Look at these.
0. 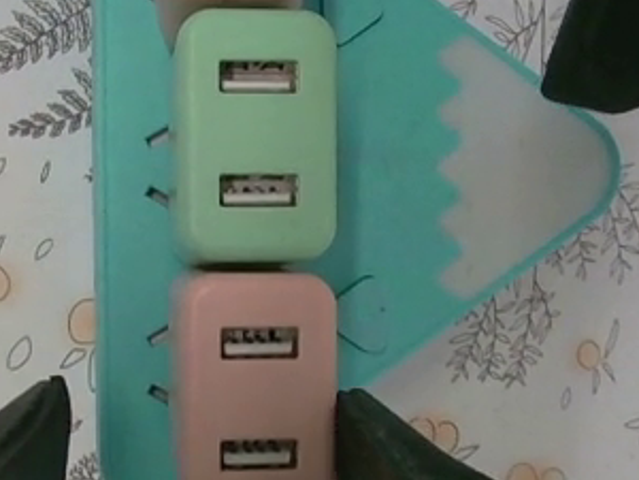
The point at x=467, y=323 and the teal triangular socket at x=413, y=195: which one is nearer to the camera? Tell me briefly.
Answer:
The teal triangular socket at x=413, y=195 is closest.
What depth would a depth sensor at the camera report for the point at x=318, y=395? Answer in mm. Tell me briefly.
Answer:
I'd say 134mm.
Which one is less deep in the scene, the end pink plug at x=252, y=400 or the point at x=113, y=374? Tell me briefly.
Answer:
The end pink plug at x=252, y=400 is nearer the lens.
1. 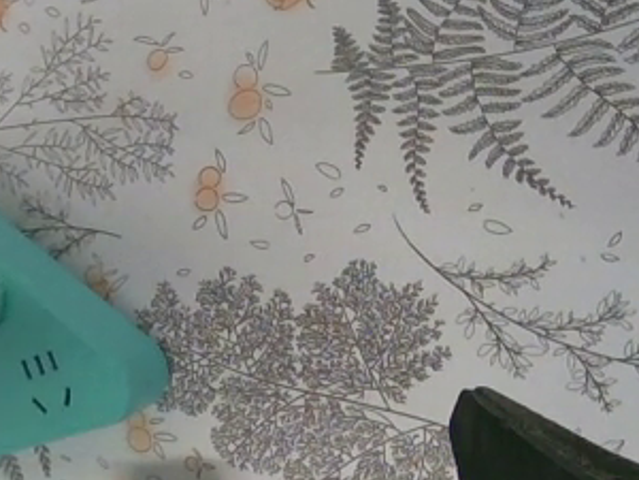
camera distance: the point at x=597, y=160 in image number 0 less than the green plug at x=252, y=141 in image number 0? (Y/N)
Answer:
N.
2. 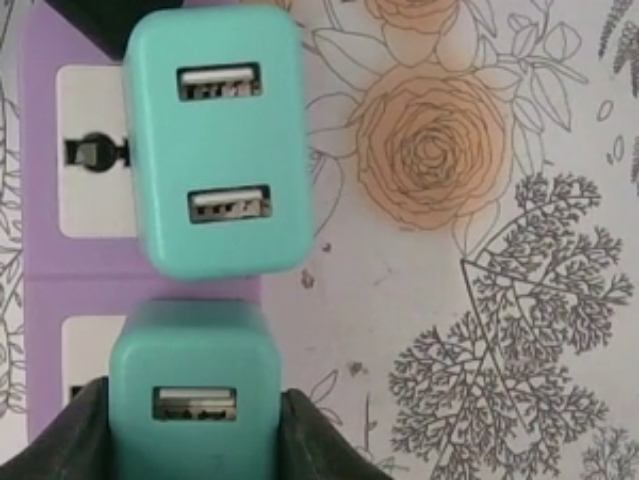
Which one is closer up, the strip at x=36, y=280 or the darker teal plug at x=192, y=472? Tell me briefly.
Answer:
Going with the darker teal plug.
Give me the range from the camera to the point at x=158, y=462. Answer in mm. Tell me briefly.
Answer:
The depth is 120mm.
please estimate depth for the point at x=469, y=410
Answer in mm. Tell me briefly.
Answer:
About 221mm.
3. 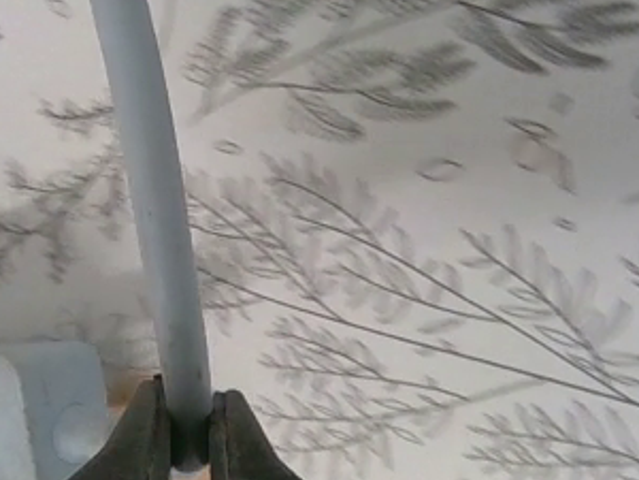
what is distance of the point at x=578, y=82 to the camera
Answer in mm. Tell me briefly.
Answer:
About 148mm from the camera.
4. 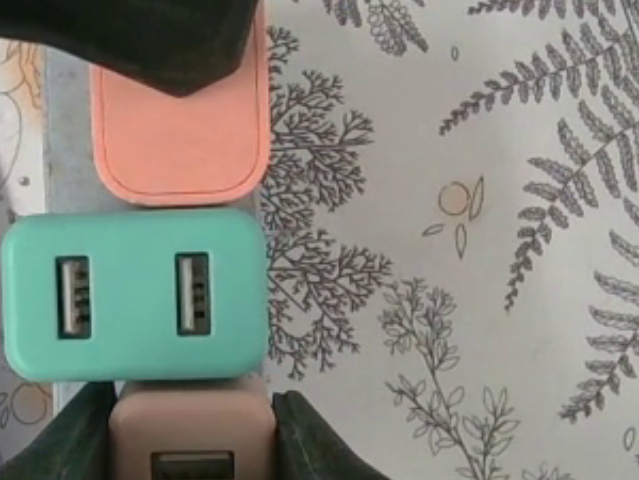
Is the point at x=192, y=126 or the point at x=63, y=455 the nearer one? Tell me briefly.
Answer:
The point at x=63, y=455 is closer.
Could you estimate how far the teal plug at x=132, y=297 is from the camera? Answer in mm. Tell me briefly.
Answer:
It's 123mm away.
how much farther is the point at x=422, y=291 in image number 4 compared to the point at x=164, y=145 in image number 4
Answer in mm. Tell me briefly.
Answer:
72mm farther.
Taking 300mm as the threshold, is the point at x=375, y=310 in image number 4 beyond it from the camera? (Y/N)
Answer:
N.
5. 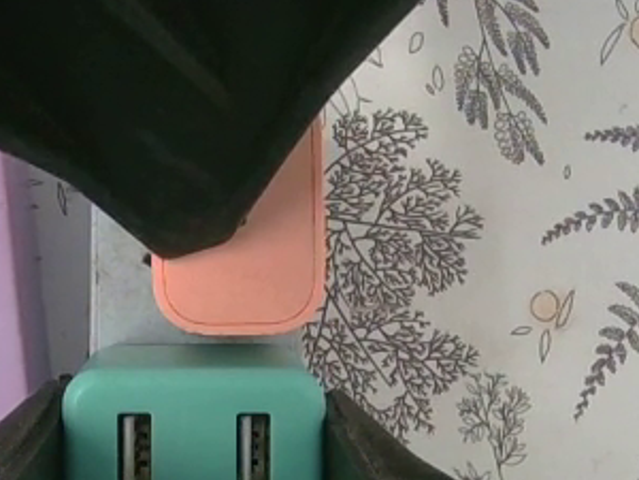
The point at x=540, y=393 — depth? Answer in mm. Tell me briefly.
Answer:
Looks like 211mm.
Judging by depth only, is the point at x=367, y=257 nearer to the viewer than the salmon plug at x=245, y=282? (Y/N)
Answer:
N.
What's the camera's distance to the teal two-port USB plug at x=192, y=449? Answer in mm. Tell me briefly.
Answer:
123mm.
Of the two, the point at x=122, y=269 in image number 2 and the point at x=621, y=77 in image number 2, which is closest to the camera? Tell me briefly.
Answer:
Looks like the point at x=122, y=269 in image number 2.
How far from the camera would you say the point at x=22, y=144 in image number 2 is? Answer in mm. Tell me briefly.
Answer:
About 159mm.
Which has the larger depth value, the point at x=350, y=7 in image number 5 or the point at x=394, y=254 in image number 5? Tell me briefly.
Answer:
The point at x=394, y=254 in image number 5 is deeper.
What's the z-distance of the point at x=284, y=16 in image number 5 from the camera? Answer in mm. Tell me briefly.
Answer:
89mm, roughly.
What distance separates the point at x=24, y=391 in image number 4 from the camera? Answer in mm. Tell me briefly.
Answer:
Depth: 193mm.
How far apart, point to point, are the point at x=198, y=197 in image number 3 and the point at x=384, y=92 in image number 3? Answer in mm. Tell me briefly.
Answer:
Roughly 51mm.
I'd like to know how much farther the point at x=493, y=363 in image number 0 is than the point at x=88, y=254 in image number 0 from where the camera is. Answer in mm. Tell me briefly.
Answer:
Estimated 44mm.
